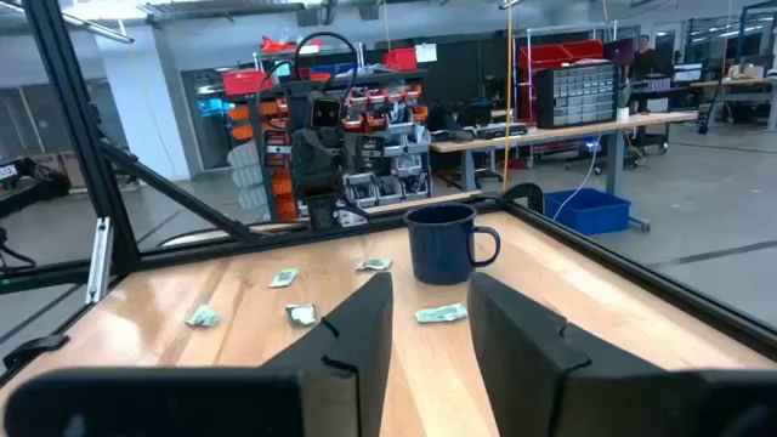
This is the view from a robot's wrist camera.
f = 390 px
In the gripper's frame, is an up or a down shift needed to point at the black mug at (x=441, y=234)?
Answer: down
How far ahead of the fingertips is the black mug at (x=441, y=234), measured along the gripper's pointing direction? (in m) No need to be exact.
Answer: 0.37 m
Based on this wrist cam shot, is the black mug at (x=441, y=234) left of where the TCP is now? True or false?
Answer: false
